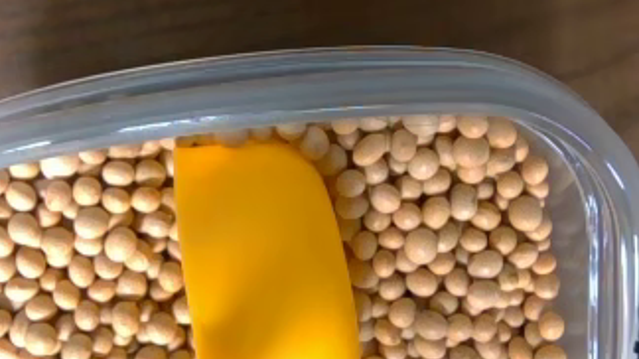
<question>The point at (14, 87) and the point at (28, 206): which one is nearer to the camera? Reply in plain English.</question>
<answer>Between the point at (28, 206) and the point at (14, 87), the nearer to the camera turns out to be the point at (28, 206).</answer>
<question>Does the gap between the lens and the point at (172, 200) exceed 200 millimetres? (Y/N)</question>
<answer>N</answer>
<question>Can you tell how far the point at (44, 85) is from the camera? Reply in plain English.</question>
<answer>The scene depth at the point at (44, 85) is 179 millimetres.</answer>
